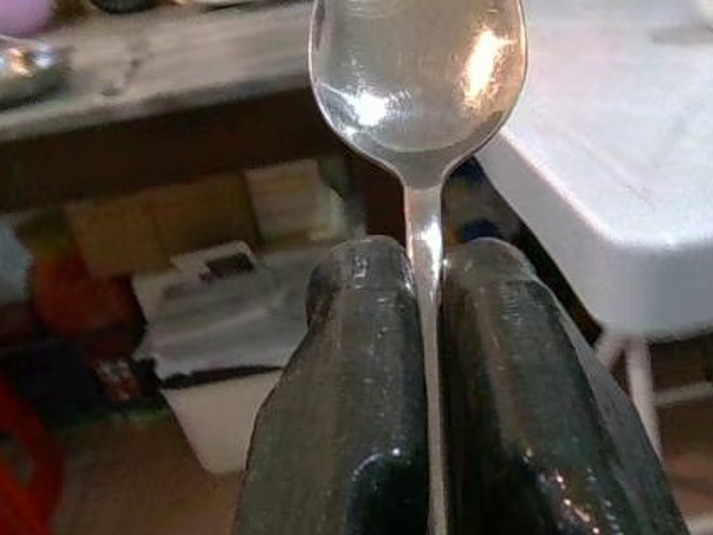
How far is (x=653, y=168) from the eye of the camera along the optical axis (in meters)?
0.32

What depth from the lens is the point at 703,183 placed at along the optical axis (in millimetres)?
296

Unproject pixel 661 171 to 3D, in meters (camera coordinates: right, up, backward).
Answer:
(0.143, 0.045, -0.313)

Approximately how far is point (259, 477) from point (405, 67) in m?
0.08

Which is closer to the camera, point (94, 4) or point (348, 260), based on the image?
point (348, 260)

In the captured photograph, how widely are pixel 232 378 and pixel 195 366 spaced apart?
0.195ft

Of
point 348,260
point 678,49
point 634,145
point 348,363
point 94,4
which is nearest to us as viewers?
point 348,363

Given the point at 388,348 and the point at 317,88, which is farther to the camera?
the point at 317,88

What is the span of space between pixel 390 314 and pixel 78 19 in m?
1.21

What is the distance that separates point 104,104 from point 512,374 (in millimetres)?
613

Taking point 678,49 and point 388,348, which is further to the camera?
point 678,49

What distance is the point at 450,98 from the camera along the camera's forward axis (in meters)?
0.11

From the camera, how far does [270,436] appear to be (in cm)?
6.4

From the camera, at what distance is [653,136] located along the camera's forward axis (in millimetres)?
354

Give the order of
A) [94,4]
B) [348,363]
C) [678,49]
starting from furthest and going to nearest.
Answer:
[94,4] > [678,49] > [348,363]

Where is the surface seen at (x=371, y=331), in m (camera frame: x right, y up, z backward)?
(0.002, -0.007, -0.071)

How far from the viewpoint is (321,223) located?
1.27 metres

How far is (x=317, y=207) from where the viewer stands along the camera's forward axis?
1251 mm

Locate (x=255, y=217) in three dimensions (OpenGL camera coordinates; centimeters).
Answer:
(-18.0, 9.1, -123.2)

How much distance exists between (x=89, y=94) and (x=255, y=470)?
65.7 centimetres

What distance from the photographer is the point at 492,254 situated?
9.8 centimetres

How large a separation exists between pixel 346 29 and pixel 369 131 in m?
0.02

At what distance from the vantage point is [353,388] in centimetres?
6.3
